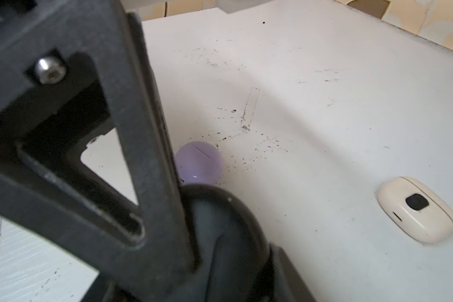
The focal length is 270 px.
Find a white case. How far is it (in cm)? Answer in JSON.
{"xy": [416, 211], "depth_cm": 22.6}
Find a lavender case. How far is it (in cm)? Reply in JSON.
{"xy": [199, 161], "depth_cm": 26.4}
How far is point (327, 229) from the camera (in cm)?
23.7
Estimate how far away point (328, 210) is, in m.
0.251
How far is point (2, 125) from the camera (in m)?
0.071
